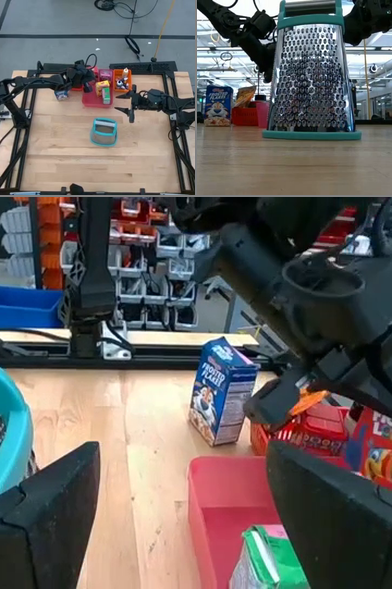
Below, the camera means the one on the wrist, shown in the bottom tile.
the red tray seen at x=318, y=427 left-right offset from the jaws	Right: 18cm.
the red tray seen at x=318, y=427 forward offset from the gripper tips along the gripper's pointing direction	26cm.
